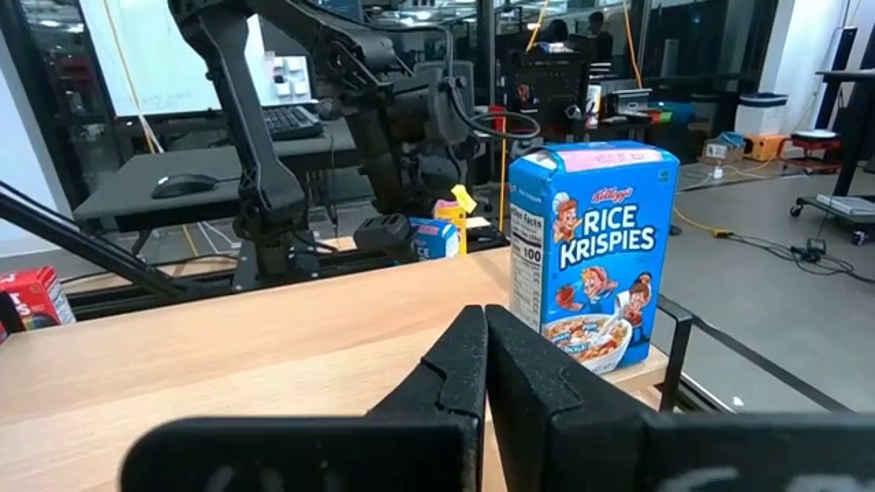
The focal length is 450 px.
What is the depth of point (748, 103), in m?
4.570
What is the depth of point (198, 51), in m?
0.559
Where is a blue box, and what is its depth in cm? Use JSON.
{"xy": [591, 189], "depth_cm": 20.8}
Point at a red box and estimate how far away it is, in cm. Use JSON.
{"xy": [32, 286], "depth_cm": 46.4}
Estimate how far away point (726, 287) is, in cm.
237.3
